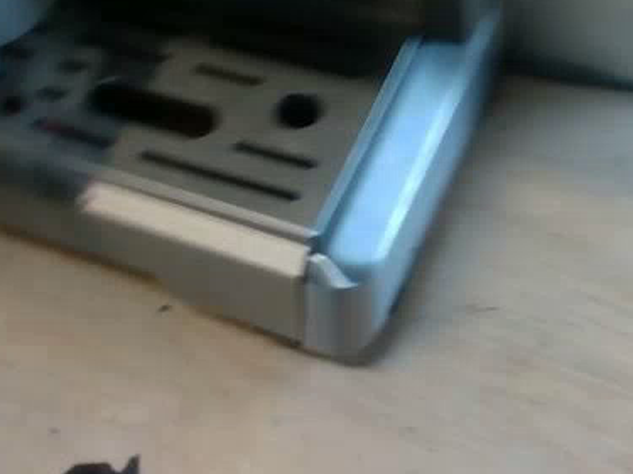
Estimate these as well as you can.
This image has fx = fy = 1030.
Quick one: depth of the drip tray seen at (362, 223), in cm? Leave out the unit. 37.7
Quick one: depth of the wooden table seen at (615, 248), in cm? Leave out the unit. 42.1
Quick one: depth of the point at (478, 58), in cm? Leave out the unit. 42.4
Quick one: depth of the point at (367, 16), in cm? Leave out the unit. 42.6
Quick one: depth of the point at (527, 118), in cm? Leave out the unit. 46.3
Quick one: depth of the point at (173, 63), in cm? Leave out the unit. 42.8
